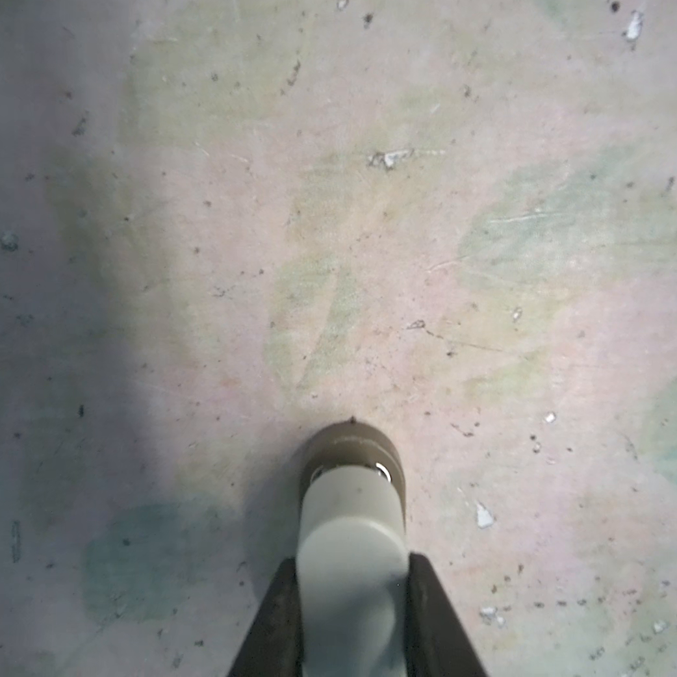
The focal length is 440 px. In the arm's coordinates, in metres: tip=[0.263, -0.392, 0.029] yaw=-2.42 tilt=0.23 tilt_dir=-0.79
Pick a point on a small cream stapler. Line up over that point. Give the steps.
Small cream stapler: pixel (352, 505)
Where the gripper would land: (347, 575)
Gap right in the picture ≈ 0.001 m
Gap up in the picture ≈ 0.019 m
Picture right, in the arm's axes = (cos(yaw), sin(yaw)) = (cos(-2.42), sin(-2.42)) = (-0.751, -0.661)
Picture up, in the arm's axes = (-sin(yaw), cos(yaw)) = (0.661, -0.751)
Move = gap right × picture right + gap up × picture up = 0.001 × (-0.751, -0.661) + 0.019 × (0.661, -0.751) = (0.012, -0.015) m
Target = tip + move = (0.263, -0.392) + (0.012, -0.015) = (0.275, -0.407) m
Distance to move = √(0.012² + (-0.015)²) = 0.019 m
Lined up before moving (within 0.02 m)? 0.019 < 0.02, so yes
